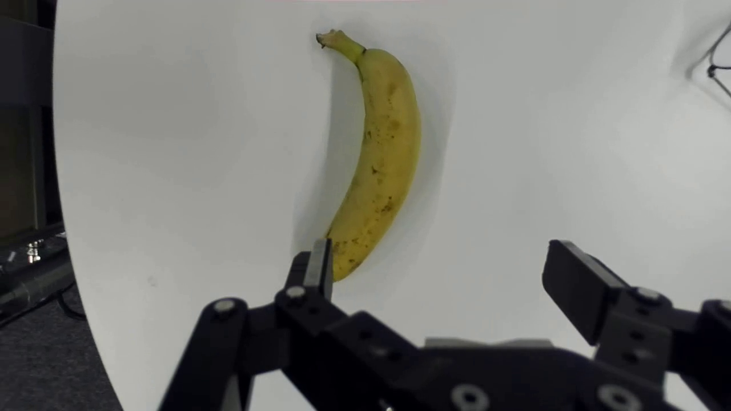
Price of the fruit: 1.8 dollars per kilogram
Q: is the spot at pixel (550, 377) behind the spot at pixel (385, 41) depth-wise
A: no
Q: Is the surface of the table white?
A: Yes, the tabletop is white.
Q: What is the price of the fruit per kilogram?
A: The fruit costs 1.8 dollars per kilogram.
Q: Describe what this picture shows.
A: A yellow banana with some brown spots lies on a white table, with the black fingers of a gripper reaching in from the bottom.
